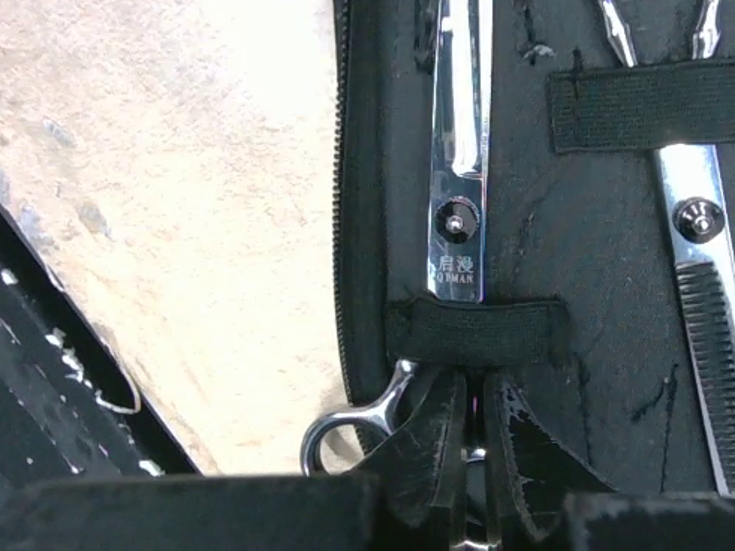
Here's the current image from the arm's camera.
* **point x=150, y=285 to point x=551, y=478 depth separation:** 3.4 inches.
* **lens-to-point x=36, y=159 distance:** 6.5 inches.
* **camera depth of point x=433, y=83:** 5.0 inches.
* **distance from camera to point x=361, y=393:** 6.1 inches.
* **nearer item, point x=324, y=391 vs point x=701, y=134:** Point x=701, y=134.
